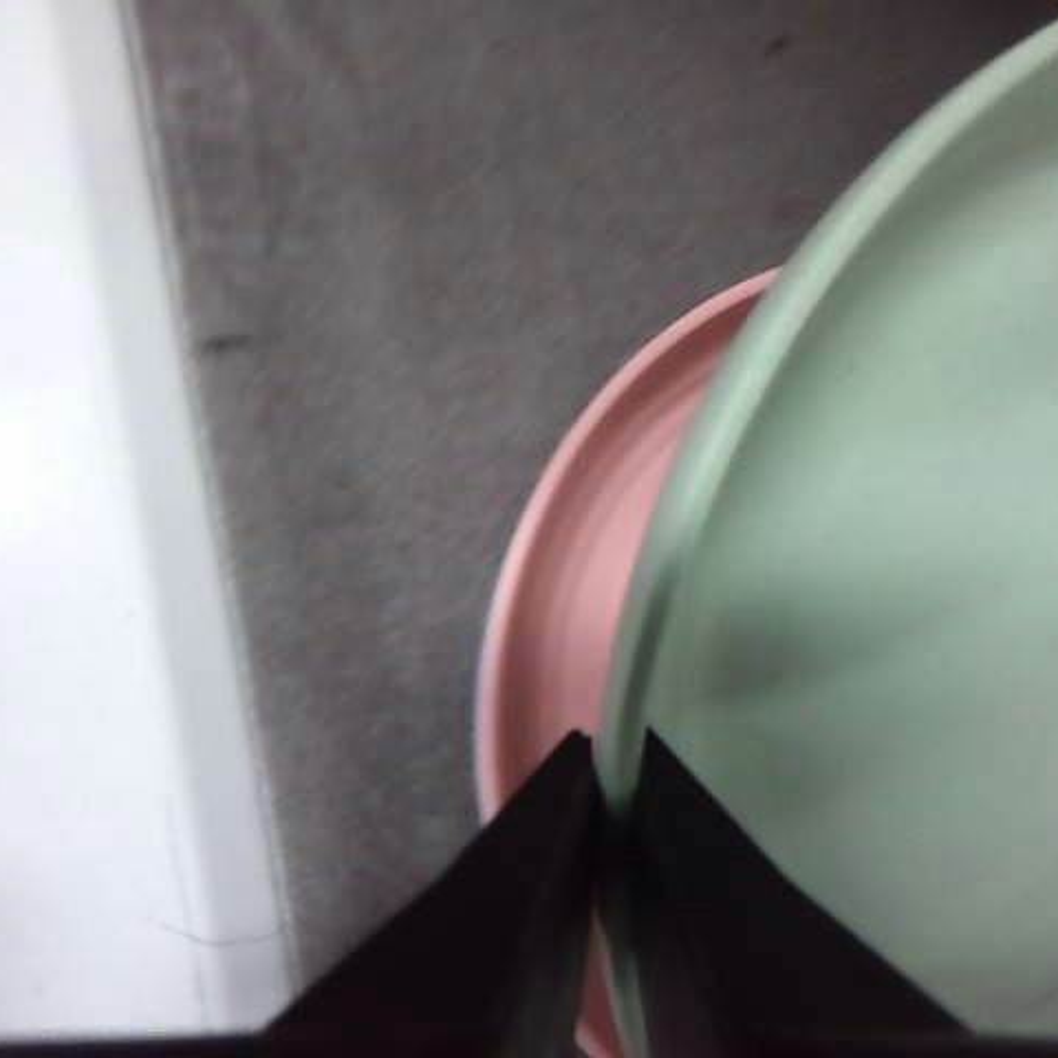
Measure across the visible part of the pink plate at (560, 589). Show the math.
Real span ≈ 10.9 cm
Edge pixels: (483, 816), (675, 323)
Apparent span = sqrt((675 - 483)^2 + (816 - 323)^2) = 529 px
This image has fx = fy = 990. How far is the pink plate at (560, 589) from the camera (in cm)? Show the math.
Depth = focal length * real span / apparent span = 990 * 10.9 / 529 = 20.4 cm
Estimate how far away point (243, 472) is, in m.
0.21
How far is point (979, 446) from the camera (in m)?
0.14
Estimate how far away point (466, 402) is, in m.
0.23
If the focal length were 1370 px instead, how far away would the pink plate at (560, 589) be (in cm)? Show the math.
Depth = focal length * real span / apparent span = 1370 * 10.9 / 529 = 28.2 cm
